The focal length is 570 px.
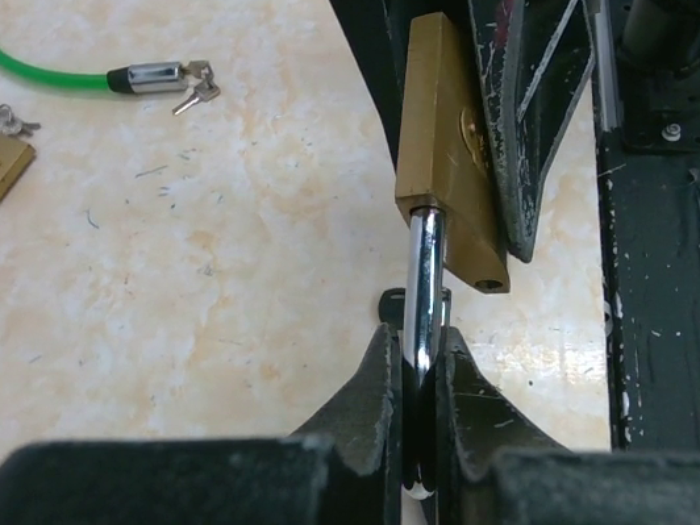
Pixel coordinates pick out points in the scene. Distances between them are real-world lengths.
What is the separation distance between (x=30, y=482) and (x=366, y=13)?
0.136 metres

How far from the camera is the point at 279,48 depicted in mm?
494

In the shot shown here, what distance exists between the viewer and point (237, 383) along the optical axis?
0.360 m

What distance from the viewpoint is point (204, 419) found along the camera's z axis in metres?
0.353

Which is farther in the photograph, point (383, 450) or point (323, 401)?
point (323, 401)

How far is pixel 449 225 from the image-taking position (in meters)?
0.129

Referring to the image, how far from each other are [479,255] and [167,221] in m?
0.325

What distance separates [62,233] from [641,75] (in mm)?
447

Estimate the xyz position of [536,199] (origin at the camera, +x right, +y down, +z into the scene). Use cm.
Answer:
(5.2, -1.8, 15.3)

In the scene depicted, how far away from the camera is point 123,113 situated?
479 mm

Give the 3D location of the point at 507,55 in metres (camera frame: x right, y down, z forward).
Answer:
(0.037, -0.049, 0.132)

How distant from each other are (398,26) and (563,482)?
136 millimetres

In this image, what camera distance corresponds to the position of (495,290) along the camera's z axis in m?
0.163

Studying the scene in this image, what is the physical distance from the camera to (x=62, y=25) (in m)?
0.540

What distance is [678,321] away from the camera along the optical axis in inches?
13.17

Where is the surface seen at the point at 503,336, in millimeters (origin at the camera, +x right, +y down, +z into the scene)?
(97, 46, 350)

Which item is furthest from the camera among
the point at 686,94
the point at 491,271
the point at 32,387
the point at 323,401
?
the point at 686,94

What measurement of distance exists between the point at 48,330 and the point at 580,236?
0.359 metres

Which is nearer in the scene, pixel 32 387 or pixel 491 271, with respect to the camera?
pixel 491 271

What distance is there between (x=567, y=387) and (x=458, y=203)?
0.246m

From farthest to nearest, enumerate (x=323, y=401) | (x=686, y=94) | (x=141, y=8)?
1. (x=141, y=8)
2. (x=686, y=94)
3. (x=323, y=401)

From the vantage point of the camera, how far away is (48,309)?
0.402 meters

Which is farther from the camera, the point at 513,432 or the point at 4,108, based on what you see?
the point at 4,108
